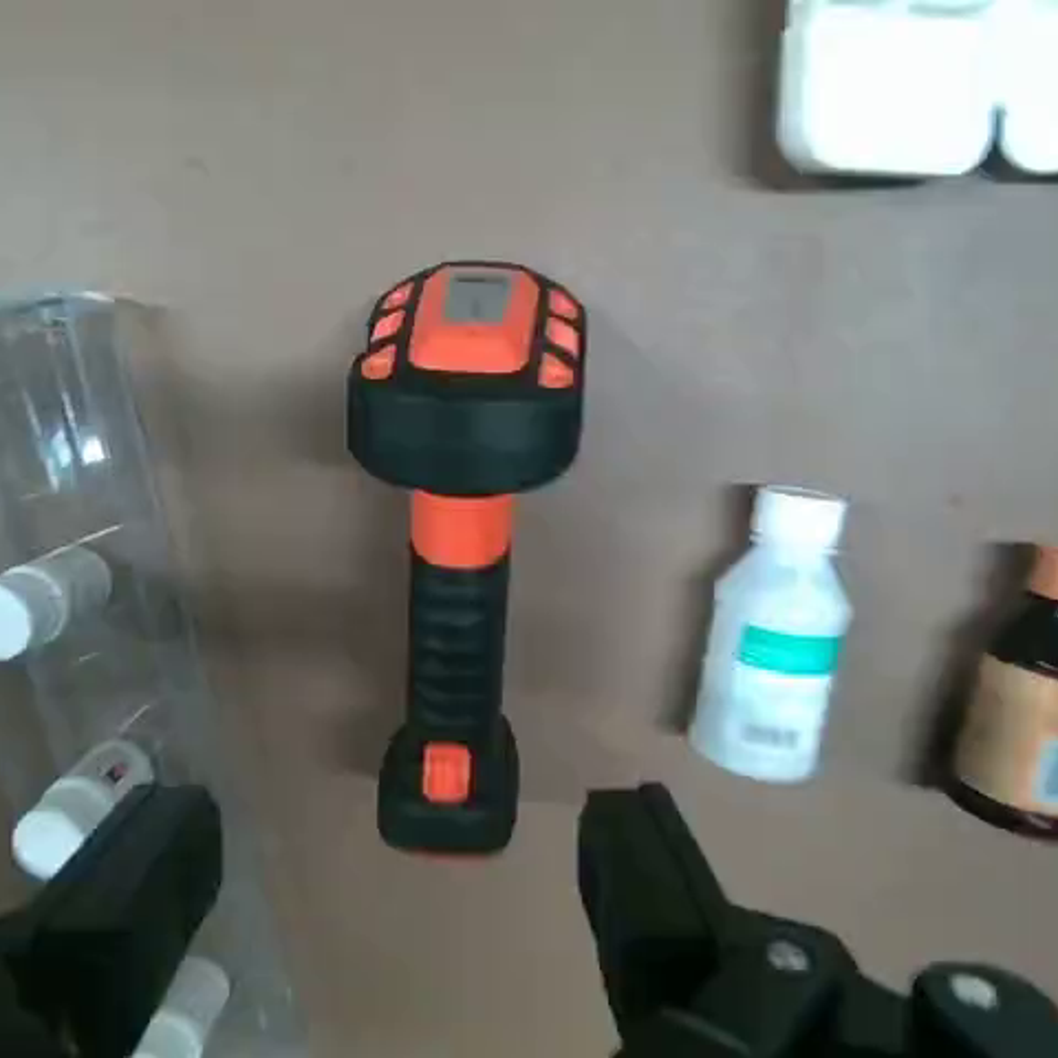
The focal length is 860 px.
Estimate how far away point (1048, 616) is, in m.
0.294
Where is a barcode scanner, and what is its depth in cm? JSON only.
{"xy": [461, 552], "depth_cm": 25.2}
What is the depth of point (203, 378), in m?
0.326
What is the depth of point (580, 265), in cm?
30.5
